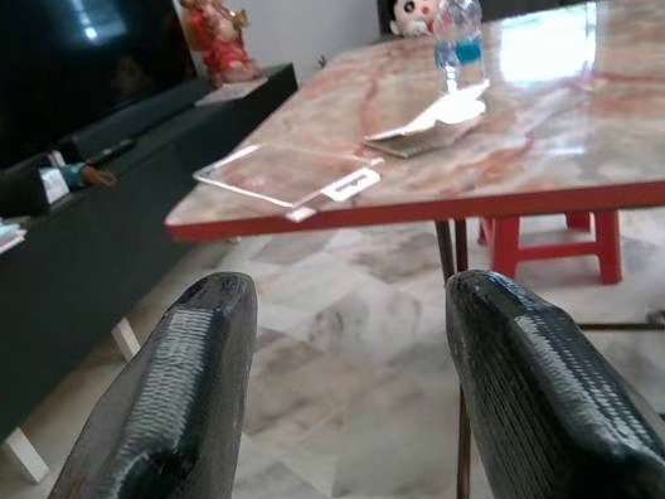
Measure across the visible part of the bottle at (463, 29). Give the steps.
Actual size ≈ 5.3 cm
Edges: (433, 31), (480, 29)
Size in the image = √((480 - 433)² + (31 - 29)²) = 47 px
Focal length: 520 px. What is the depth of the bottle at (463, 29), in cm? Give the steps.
Depth = focal length × actual size / size in the image = 520 × 5.3 / 47 = 58.6 cm
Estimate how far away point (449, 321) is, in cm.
10.6
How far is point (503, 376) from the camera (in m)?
0.073
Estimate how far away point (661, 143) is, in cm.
40.9
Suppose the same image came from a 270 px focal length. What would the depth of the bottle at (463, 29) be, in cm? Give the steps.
Depth = focal length × actual size / size in the image = 270 × 5.3 / 47 = 30.4 cm
